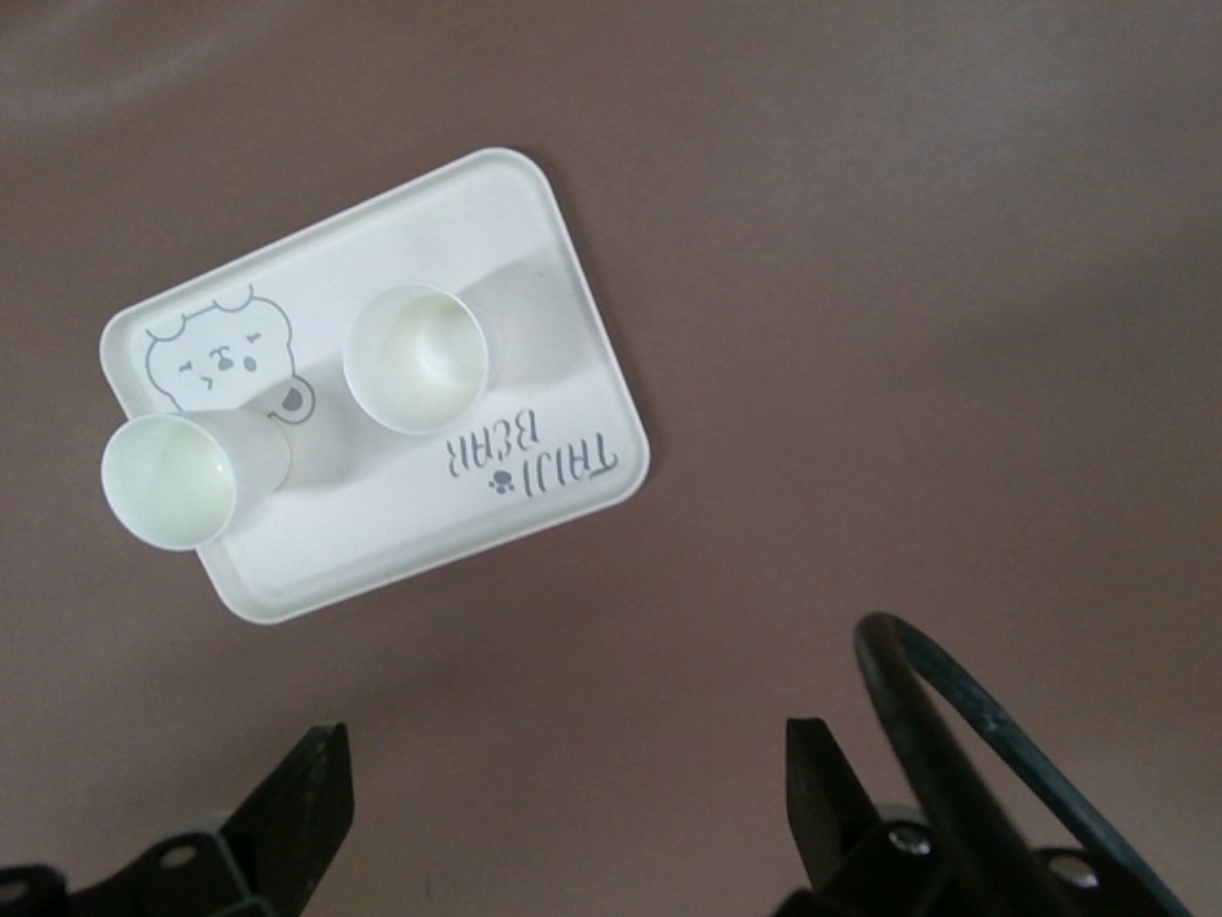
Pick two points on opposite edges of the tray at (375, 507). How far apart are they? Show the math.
Physical size ≈ 22.2 cm
Opposite edges: (304, 229), (452, 558)
Apparent size = sqrt((452 - 304)^2 + (558 - 229)^2) = 361 px
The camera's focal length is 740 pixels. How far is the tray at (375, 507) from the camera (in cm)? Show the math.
Distance from the camera = focal length * physical size / apparent size = 740 * 22.2 / 361 = 45.5 cm
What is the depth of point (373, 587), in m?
0.494
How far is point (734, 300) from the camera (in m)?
0.436
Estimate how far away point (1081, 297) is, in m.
0.419
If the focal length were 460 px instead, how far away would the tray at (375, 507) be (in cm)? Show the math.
Distance from the camera = focal length * physical size / apparent size = 460 * 22.2 / 361 = 28.3 cm
